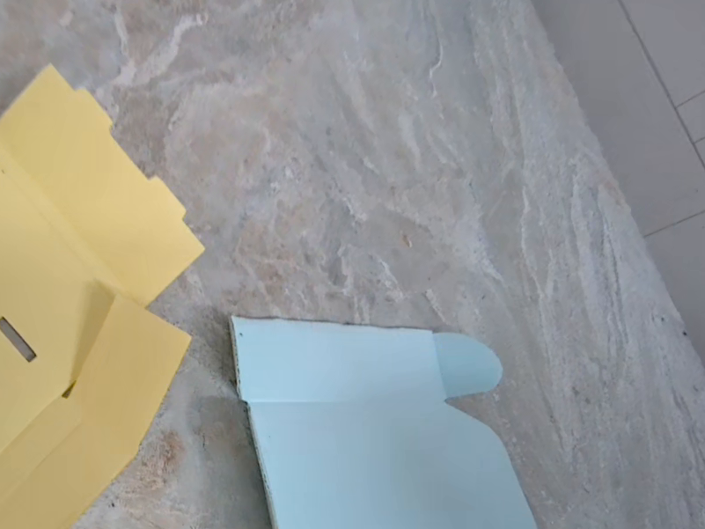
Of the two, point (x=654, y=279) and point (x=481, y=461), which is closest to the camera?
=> Point (x=481, y=461).
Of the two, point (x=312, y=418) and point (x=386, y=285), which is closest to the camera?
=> Point (x=312, y=418).
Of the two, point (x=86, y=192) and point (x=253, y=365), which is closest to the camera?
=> Point (x=86, y=192).
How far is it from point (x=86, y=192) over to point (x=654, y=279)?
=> Around 554 mm.
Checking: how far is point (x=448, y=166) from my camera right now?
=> Around 484 mm.
